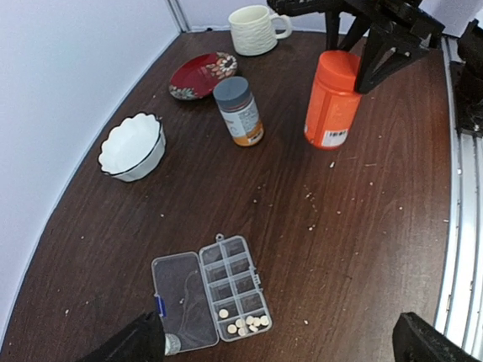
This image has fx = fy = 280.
1. Which way in the onboard image, up or down, gets the tool pointing at the orange bottle at pixel (x=333, y=105)?
Camera frame says up.
2. Compared with the jaws, is the orange bottle at pixel (x=333, y=105) on the left or the right?
Right for the orange bottle at pixel (x=333, y=105).
3. Along the approach vector, what's the offset from the TCP to the orange bottle at pixel (x=333, y=105) (centimetres)?
It's 23.2 centimetres.
